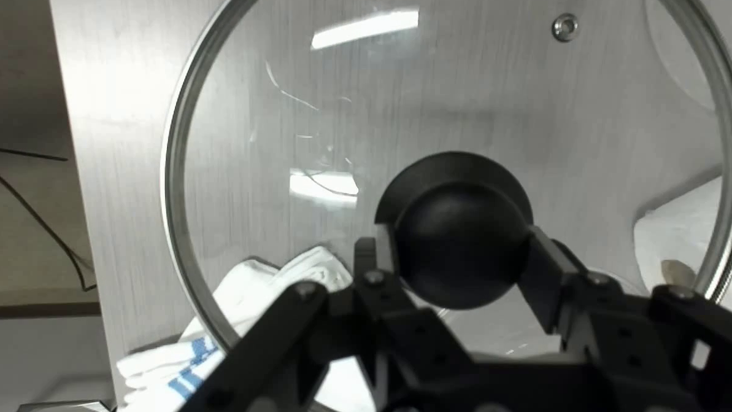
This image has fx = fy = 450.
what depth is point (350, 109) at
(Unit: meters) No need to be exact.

0.30 meters

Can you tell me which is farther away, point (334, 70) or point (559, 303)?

Point (334, 70)

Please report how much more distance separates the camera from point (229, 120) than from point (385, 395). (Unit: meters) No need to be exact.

0.19 meters

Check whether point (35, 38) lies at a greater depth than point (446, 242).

Yes

